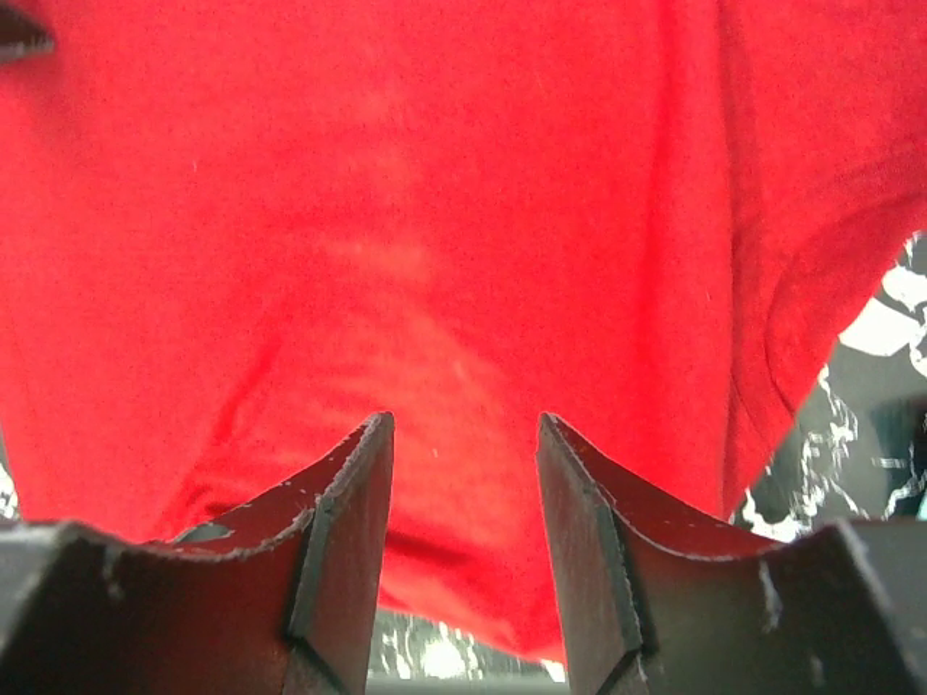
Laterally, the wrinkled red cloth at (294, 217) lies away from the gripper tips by 9.9 cm left.
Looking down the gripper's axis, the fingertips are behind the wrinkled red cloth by 19.1 cm.
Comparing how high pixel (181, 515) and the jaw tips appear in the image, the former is lower.
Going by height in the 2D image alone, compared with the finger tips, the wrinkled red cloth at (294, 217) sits higher.
